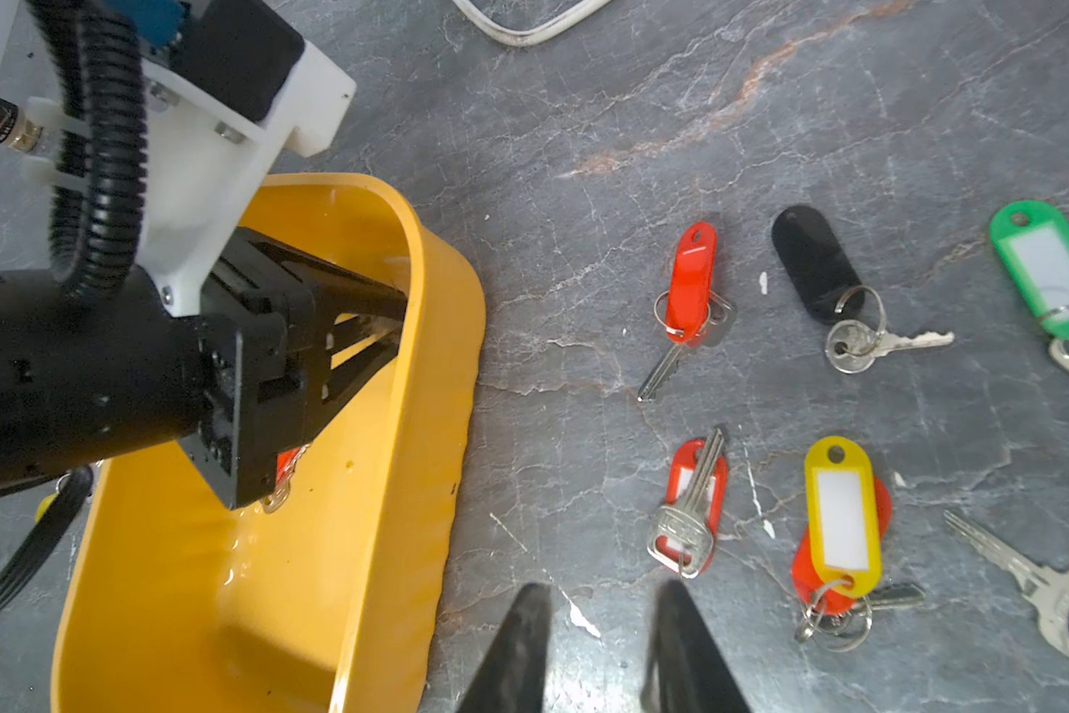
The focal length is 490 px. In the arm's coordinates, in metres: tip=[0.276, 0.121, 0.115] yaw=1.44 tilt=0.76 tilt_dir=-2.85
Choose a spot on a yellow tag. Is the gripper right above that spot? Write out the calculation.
Yellow tag: at (836, 460)
Where the gripper would land: (702, 510)
Error right in the picture ≈ 0.050 m
Error up in the picture ≈ 0.019 m
Picture right, in the arm's axes = (cos(yaw), sin(yaw)) = (cos(1.44), sin(1.44)) = (0.130, 0.991)
Picture up, in the arm's axes = (-sin(yaw), cos(yaw)) = (-0.991, 0.130)
Move = error right * picture right + error up * picture up = 0.050 * (0.130, 0.991) + 0.019 * (-0.991, 0.130) = (-0.012, 0.052) m
Target = tip + move = (0.276, 0.121) + (-0.012, 0.052) = (0.264, 0.173) m
Distance to move = sqrt((-0.012)^2 + 0.052^2) = 0.053 m
Lined up (within 0.02 m)? 0.053 >= 0.02, so no
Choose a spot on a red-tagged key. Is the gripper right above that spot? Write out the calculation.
Red-tagged key: at (807, 581)
Where the gripper would land: (702, 510)
Error right in the picture ≈ 0.037 m
Error up in the picture ≈ -0.020 m
Picture right, in the arm's axes = (cos(yaw), sin(yaw)) = (cos(1.44), sin(1.44)) = (0.130, 0.991)
Picture up, in the arm's axes = (-sin(yaw), cos(yaw)) = (-0.991, 0.130)
Move = error right * picture right + error up * picture up = 0.037 * (0.130, 0.991) + (-0.020) * (-0.991, 0.130) = (0.025, 0.034) m
Target = tip + move = (0.276, 0.121) + (0.025, 0.034) = (0.301, 0.155) m
Distance to move = sqrt(0.025^2 + 0.034^2) = 0.042 m
Lined up (within 0.02 m)? 0.042 >= 0.02, so no
